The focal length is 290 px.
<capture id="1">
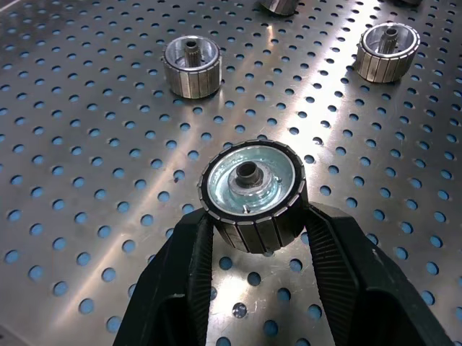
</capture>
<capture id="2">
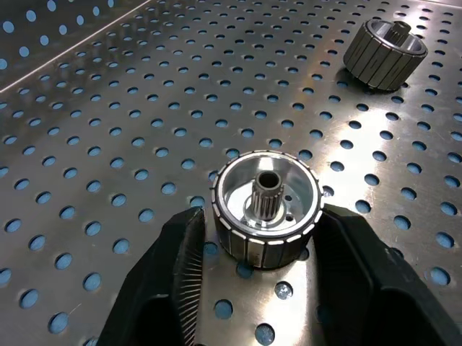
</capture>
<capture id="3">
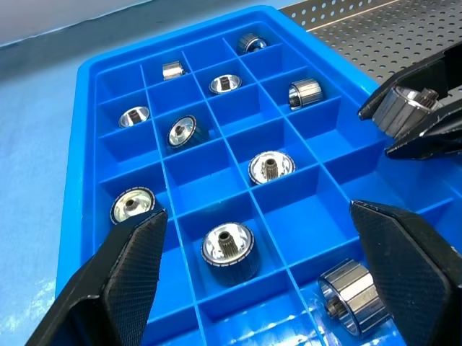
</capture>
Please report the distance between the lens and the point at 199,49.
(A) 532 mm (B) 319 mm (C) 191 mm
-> (B)
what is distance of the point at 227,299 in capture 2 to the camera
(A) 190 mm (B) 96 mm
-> (B)
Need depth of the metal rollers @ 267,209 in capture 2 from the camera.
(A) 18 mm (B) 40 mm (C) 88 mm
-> (C)
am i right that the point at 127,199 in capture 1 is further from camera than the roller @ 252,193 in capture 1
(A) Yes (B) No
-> (A)
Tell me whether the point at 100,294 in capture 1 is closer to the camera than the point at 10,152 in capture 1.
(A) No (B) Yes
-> (B)
